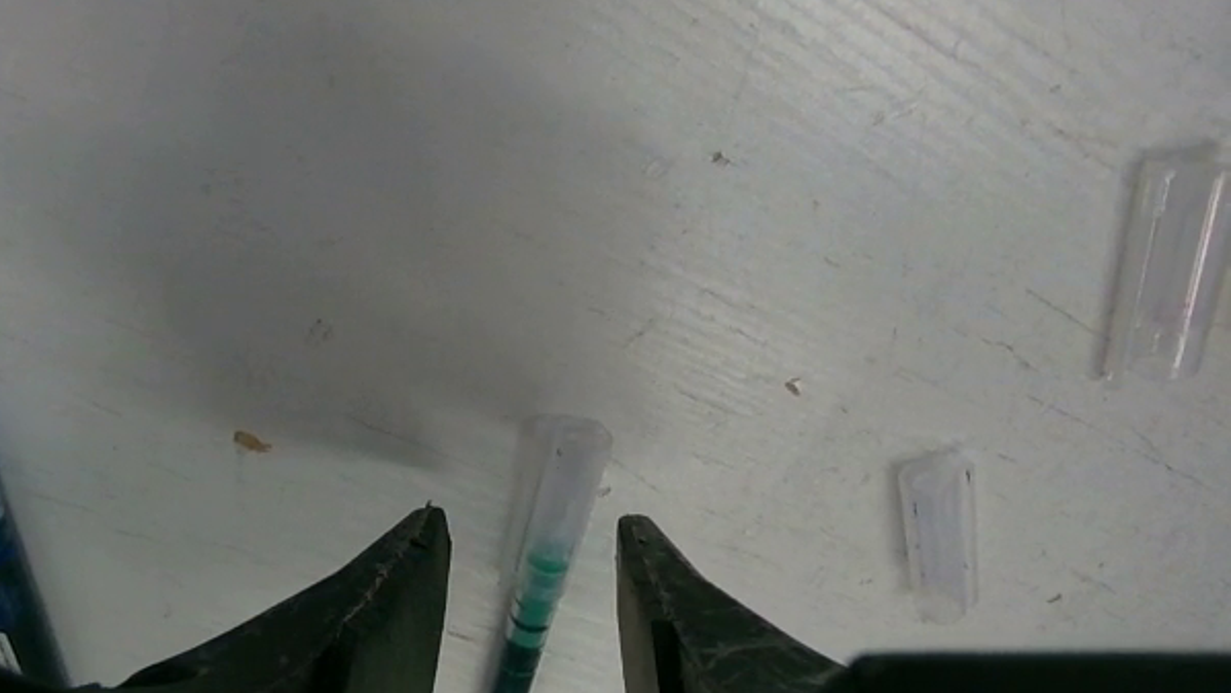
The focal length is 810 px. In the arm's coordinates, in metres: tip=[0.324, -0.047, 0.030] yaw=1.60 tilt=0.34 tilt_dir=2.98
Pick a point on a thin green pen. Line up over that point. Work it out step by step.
Thin green pen: at (576, 445)
Where the gripper would land: (526, 479)
Gap right in the picture ~ 0.010 m
Gap up in the picture ~ 0.008 m
Picture right, in the arm's axes = (cos(yaw), sin(yaw)) = (cos(1.60), sin(1.60)) = (-0.029, 1.000)
Picture up, in the arm's axes = (-sin(yaw), cos(yaw)) = (-1.000, -0.029)
Move = gap right * picture right + gap up * picture up = 0.010 * (-0.029, 1.000) + 0.008 * (-1.000, -0.029) = (-0.008, 0.010) m
New position = tip + move = (0.324, -0.047) + (-0.008, 0.010) = (0.316, -0.037) m
Distance to move = sqrt((-0.008)**2 + 0.010**2) = 0.013 m
Lined up before moving (within 0.02 m)? 0.013 < 0.02, so yes
